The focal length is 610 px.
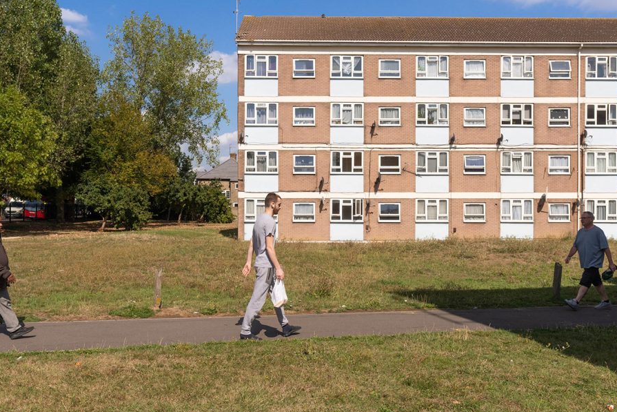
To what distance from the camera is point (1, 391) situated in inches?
223

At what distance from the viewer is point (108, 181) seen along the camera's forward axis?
4100 centimetres

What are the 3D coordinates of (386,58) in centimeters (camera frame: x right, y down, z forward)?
(417, -790, 3282)

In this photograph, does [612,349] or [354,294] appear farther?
[354,294]

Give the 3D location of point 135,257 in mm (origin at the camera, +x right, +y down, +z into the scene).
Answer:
(-5810, 1713, 20316)

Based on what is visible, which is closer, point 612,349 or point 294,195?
point 612,349

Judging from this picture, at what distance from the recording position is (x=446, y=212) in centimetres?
3263

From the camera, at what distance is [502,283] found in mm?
15308

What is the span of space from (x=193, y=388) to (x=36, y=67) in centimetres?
4052

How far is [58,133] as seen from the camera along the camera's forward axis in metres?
38.9

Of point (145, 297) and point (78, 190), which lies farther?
point (78, 190)

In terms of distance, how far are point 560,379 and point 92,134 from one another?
144 ft

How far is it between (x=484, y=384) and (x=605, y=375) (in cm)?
136

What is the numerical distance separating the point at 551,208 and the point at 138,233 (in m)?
22.9

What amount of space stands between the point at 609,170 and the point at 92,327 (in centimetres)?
3071

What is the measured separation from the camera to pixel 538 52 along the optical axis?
108ft

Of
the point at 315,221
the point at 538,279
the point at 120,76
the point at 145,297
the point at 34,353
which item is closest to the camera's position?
the point at 34,353

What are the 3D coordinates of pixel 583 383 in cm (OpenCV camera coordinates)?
(272, 175, 606)

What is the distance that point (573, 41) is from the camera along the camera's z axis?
3266 centimetres

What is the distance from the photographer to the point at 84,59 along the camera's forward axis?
163 ft

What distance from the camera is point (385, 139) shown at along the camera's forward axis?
107ft

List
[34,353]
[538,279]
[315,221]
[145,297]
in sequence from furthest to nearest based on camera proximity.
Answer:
[315,221] → [538,279] → [145,297] → [34,353]

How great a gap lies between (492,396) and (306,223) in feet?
87.7
